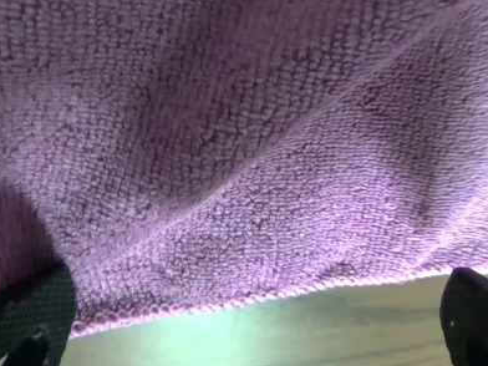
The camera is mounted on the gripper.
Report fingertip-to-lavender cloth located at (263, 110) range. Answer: 4.2 cm
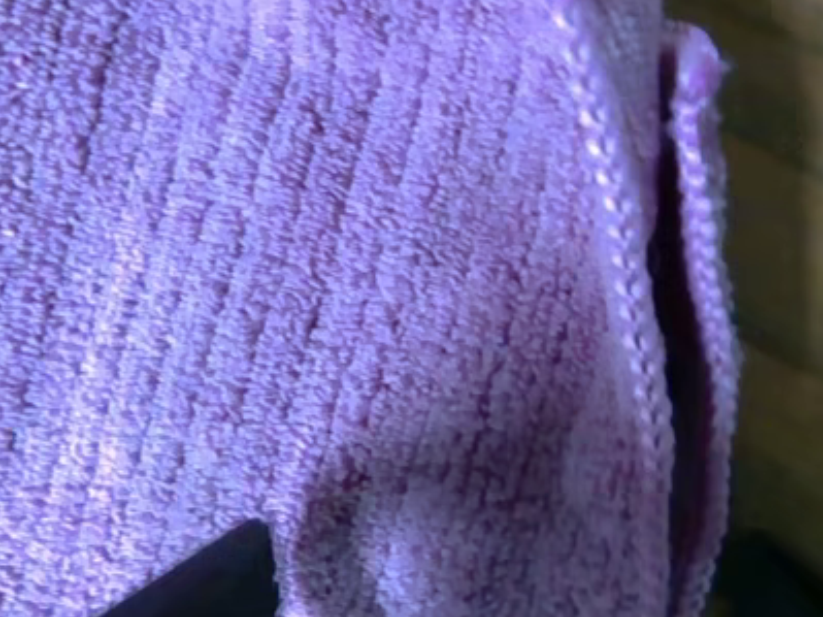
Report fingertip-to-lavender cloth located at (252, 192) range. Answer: 7.0 cm
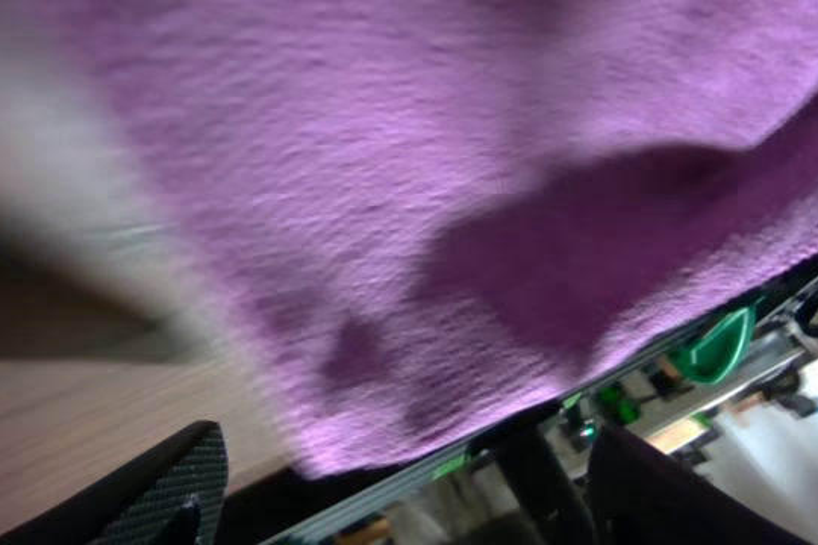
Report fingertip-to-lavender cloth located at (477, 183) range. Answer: 5.2 cm
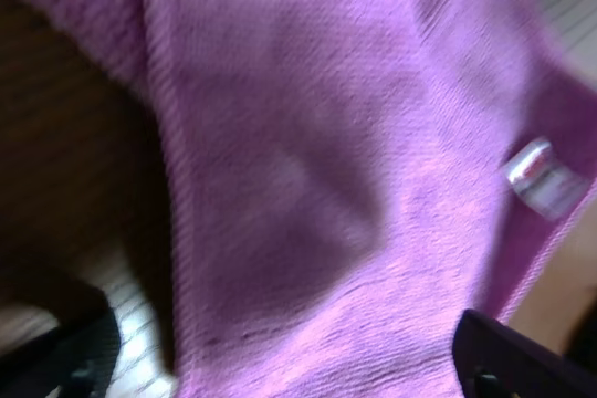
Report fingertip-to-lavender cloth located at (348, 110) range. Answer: 6.7 cm
